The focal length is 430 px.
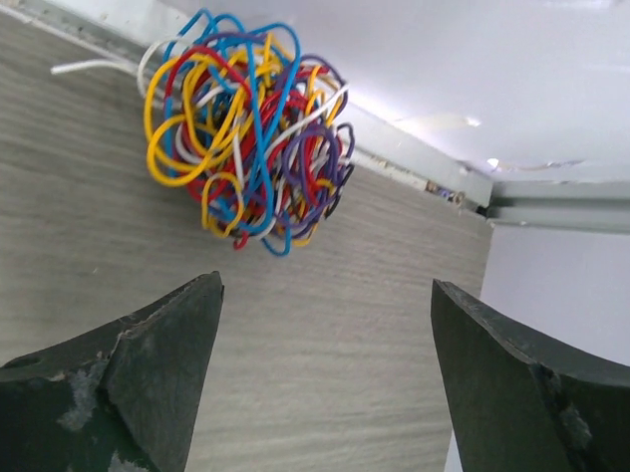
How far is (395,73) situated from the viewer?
0.199 m

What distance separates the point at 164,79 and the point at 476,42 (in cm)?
12.0

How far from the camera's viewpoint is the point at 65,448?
0.217ft

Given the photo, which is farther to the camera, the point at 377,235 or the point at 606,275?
the point at 606,275

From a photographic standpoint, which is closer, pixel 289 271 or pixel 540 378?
pixel 540 378

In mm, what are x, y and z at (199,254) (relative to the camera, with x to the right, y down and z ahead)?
(-49, 8, 187)

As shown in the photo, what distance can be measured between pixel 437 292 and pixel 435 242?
0.493 feet

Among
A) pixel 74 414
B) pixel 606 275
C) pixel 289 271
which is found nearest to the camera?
pixel 74 414

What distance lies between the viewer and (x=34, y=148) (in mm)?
150

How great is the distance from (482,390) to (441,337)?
3.5cm

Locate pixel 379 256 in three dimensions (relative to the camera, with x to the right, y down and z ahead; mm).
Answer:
(38, 12, 252)

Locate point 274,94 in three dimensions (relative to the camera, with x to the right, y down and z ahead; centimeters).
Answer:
(-1.4, -5.1, 15.4)

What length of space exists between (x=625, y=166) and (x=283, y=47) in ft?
0.681

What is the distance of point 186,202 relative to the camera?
182 mm

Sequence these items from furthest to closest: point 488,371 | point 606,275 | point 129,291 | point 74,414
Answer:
point 606,275 > point 129,291 > point 488,371 > point 74,414

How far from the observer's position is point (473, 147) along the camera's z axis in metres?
0.272

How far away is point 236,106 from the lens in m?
0.149

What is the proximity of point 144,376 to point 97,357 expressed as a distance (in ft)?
0.050

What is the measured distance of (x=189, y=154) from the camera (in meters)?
0.156

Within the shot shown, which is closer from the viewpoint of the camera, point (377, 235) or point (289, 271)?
point (289, 271)

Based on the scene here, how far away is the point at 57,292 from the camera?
0.157 m

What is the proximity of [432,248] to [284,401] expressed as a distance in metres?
0.134

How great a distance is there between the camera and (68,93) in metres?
0.154
